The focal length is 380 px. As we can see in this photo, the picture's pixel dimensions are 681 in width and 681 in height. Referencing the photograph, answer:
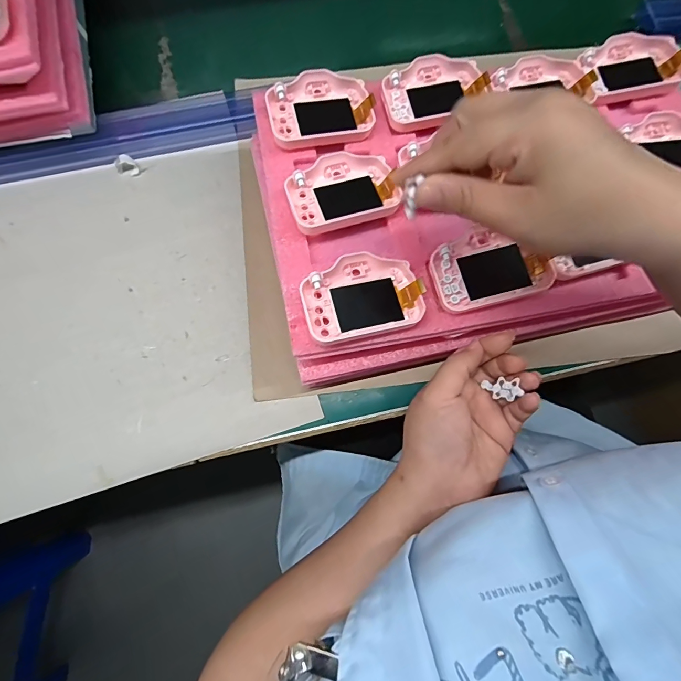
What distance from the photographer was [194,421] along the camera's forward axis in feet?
1.063

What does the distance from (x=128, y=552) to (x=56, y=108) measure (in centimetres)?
112.0

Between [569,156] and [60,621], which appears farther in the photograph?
[60,621]

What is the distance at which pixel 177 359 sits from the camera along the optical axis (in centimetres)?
33.8

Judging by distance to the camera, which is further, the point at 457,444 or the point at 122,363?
the point at 122,363

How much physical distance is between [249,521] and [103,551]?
0.433 m

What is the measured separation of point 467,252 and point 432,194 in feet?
0.315

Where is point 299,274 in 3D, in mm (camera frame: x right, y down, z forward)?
(-30, -49, 285)

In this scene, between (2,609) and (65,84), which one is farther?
(2,609)

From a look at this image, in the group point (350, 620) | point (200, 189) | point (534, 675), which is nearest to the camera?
point (534, 675)

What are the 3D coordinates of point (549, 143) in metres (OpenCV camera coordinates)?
(0.090, -0.084, 0.164)

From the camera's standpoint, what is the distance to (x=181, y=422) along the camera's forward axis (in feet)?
1.063

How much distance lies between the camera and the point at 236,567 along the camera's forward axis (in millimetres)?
1255

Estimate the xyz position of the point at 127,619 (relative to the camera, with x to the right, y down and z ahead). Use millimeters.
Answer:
(-588, 773, 1058)

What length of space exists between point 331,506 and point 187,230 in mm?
334

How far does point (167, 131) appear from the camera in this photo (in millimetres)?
395

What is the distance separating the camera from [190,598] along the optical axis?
1168 mm

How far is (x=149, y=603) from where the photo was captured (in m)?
1.093

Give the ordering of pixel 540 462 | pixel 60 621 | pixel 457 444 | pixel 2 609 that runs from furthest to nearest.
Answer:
1. pixel 60 621
2. pixel 2 609
3. pixel 540 462
4. pixel 457 444

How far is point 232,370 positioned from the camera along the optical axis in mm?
333

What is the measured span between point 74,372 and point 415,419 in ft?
0.981

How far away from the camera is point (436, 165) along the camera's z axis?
0.657ft

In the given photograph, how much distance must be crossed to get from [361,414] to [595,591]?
192 millimetres
